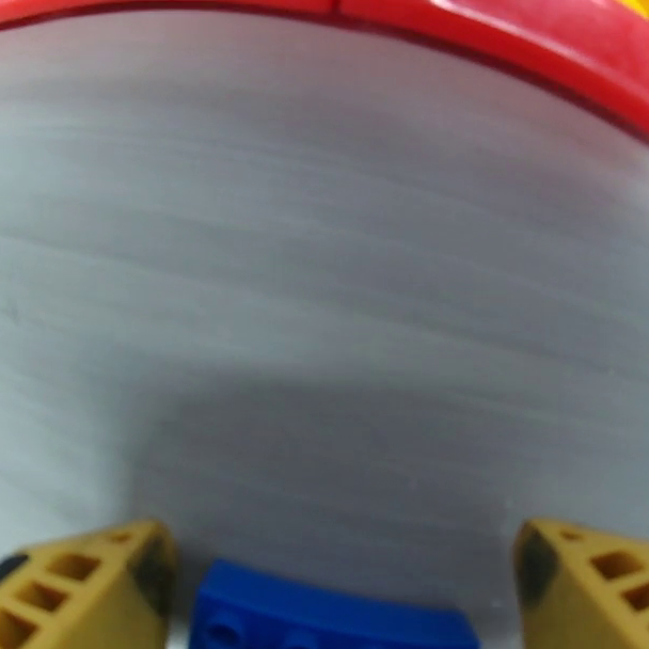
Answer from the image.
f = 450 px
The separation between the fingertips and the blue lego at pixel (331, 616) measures 1.7 centimeters.
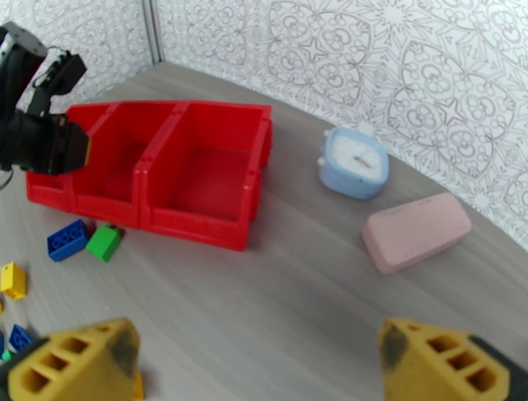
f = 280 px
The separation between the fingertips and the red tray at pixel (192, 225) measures 20.5 centimeters.
